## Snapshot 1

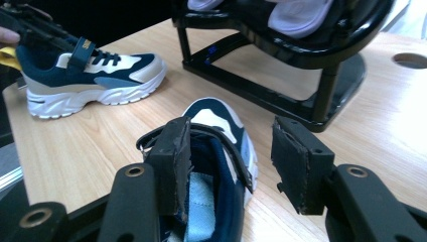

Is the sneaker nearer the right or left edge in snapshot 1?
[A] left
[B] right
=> [A] left
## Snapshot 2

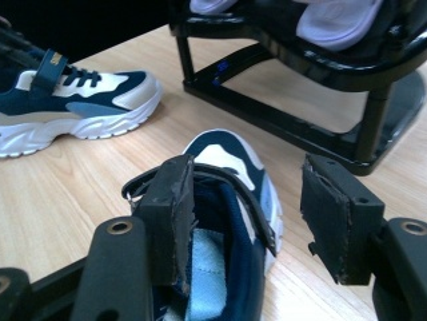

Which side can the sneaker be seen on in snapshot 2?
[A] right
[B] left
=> [B] left
